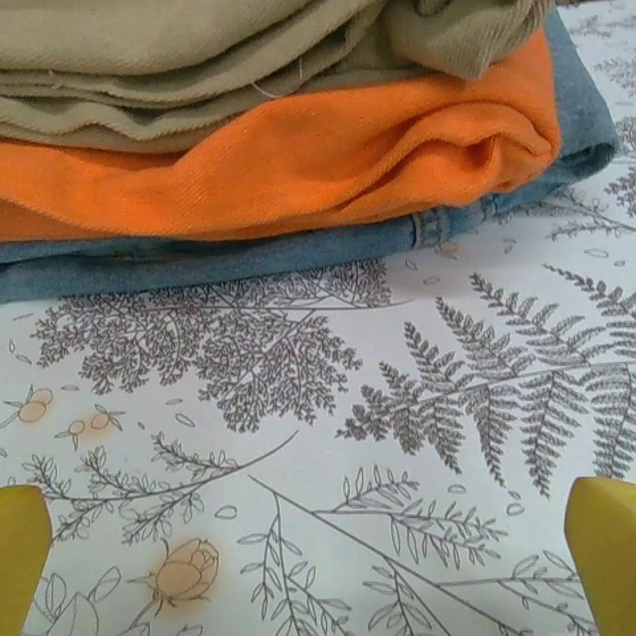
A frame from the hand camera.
Query: tcp to the tan garment @ (131, 54) along the approach axis, how far
[A] 12.1 centimeters [B] 23.8 centimeters [C] 17.0 centimeters [D] 33.4 centimeters
Result: A
Query: In the wrist camera image, does the gripper need to move up or down to point straight at the tan garment @ (131, 54)?
[A] up [B] down
Result: A
Query: Relative to my gripper, is the tan garment @ (131, 54) on the left or the right?
[A] right [B] left
Result: B
